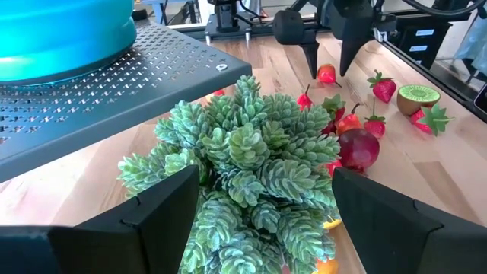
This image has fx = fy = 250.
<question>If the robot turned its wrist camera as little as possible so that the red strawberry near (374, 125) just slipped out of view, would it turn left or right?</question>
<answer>left</answer>
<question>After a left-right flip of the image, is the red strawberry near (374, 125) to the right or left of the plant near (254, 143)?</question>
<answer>left</answer>
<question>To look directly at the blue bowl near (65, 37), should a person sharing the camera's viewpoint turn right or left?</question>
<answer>left</answer>
